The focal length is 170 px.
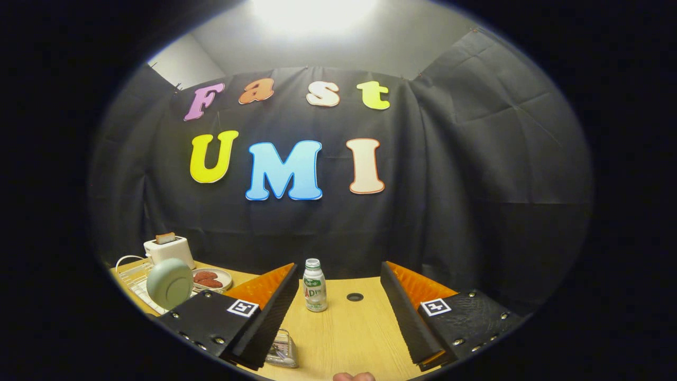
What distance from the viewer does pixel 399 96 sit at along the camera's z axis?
83.0 cm

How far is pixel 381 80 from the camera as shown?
32.94 inches

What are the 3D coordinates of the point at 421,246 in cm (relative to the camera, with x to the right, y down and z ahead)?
(37.3, 26.8, 74.0)

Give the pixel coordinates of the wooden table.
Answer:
(349, 333)

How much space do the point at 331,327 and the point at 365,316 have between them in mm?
103

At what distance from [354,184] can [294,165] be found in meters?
0.284

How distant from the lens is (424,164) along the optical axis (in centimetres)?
77.0

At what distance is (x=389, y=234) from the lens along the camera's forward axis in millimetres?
774

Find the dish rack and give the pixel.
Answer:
(135, 280)

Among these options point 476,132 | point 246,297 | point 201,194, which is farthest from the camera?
point 201,194

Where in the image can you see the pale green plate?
[169, 283]

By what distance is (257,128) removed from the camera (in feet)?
2.330

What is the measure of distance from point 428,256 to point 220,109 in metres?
1.417

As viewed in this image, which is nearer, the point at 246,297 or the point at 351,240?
the point at 246,297

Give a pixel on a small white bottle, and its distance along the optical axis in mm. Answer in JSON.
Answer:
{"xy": [315, 286], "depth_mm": 372}

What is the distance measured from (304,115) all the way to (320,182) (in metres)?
0.397

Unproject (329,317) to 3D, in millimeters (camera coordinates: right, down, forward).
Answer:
(-39, 379, 367)

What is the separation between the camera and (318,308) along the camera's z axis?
37.2 centimetres

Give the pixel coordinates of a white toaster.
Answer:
(168,248)

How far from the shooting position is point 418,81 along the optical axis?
762mm

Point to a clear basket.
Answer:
(283,349)

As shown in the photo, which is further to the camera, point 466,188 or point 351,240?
point 351,240

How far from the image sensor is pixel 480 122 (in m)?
0.470
